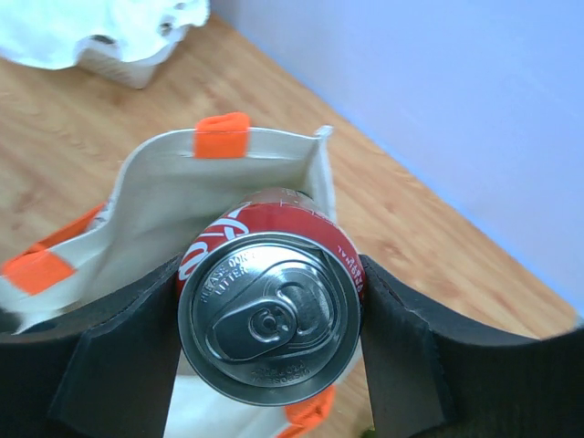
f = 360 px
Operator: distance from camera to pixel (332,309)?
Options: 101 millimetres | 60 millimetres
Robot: 101 millimetres
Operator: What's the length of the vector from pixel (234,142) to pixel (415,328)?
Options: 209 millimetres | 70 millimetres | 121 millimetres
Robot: 209 millimetres
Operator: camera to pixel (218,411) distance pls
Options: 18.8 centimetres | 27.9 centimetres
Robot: 27.9 centimetres
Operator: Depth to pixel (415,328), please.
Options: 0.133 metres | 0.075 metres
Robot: 0.075 metres
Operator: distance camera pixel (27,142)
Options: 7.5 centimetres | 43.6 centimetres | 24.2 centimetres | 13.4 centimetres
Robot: 43.6 centimetres
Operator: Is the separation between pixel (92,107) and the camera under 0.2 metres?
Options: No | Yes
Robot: No
